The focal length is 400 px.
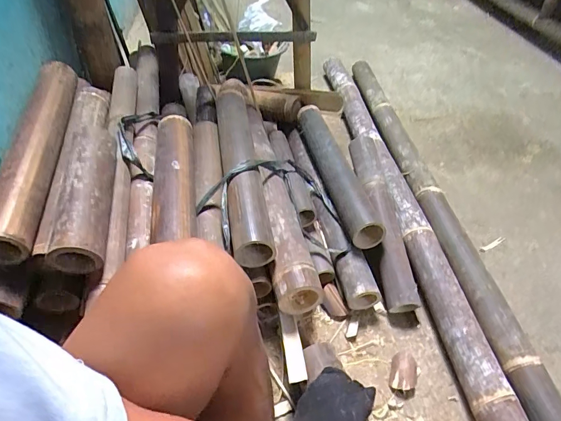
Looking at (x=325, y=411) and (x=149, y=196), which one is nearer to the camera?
(x=325, y=411)

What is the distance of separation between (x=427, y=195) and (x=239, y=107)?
1.692 feet

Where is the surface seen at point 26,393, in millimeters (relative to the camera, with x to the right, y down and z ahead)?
(-122, 88, 190)

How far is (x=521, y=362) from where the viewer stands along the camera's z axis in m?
0.675

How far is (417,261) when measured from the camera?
0.861 meters

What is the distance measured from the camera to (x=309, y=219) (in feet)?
2.929

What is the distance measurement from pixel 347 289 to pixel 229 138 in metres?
0.466

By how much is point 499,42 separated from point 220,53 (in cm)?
115.0

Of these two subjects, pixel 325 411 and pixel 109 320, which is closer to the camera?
pixel 109 320

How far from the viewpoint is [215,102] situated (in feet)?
3.578

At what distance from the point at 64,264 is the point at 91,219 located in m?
0.085

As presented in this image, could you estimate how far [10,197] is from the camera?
0.666m

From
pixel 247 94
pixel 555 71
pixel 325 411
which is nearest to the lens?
pixel 325 411

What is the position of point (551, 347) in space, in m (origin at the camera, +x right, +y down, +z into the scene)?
(0.521, 0.263, 0.764)

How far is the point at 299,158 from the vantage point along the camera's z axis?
3.596 ft

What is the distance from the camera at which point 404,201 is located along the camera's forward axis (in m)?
0.942

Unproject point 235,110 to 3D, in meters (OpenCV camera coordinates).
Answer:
(-0.112, -0.249, 0.990)

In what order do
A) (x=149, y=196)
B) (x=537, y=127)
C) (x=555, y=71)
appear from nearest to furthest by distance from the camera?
(x=149, y=196), (x=537, y=127), (x=555, y=71)

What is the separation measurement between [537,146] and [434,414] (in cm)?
93.6

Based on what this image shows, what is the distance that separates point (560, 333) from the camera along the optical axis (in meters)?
0.790

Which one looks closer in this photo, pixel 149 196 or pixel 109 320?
pixel 109 320

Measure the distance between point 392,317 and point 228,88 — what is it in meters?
0.693

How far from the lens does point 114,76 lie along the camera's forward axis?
1189 millimetres
